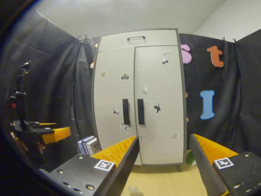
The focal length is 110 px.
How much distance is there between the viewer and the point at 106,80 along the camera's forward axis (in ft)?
1.993

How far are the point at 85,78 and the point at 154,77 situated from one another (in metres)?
0.755

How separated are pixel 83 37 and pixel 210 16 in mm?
2227

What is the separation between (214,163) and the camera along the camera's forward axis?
0.056m

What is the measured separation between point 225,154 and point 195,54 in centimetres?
105.6

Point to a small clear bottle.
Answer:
[136,194]

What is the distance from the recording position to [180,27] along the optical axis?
5.815 ft

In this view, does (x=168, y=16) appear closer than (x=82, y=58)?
No

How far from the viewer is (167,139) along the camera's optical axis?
1.773 ft

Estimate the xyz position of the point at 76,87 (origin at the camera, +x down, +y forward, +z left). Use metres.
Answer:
(-0.110, 1.003, 0.555)

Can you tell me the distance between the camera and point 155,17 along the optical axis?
1.546 metres

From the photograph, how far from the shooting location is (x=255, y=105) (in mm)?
496

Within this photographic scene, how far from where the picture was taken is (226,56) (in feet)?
2.363

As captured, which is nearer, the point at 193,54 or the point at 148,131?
the point at 148,131

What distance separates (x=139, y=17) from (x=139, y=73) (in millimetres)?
1930

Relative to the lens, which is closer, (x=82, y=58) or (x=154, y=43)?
(x=154, y=43)

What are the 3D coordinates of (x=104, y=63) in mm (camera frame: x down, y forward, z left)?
(-227, 613, 165)

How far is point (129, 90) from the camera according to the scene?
1.894 feet

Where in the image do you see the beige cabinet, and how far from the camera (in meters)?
(138, 102), 0.560 meters
